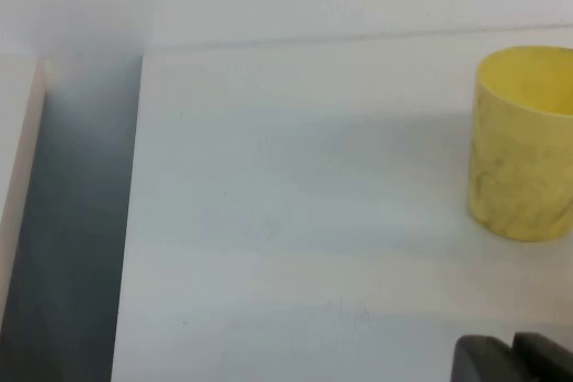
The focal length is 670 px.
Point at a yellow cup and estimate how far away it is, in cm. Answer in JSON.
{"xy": [534, 161], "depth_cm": 32.9}
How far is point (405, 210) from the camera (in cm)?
39.6
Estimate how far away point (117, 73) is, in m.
0.603
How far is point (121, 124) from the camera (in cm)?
63.6
